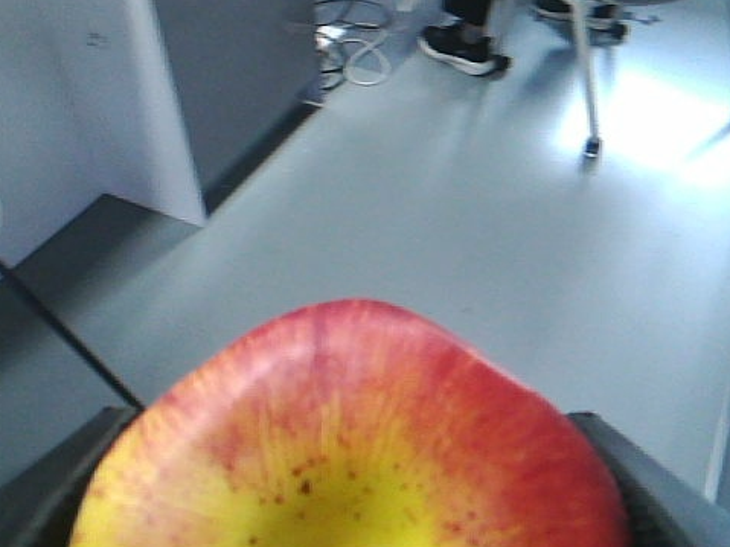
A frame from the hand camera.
- estimated 3D distance, pixel (395, 527) to pixel (160, 371): 59.6 inches.
- depth to pixel (243, 447): 3.6 inches.
- depth at pixel (395, 527): 3.5 inches.
- Distance (pixel (211, 86), pixel (110, 115)): 9.5 inches.
- nearest to cam (pixel (211, 86)|pixel (381, 492)): Pixel (381, 492).
- pixel (381, 492)–pixel (243, 447) distance: 0.7 inches.
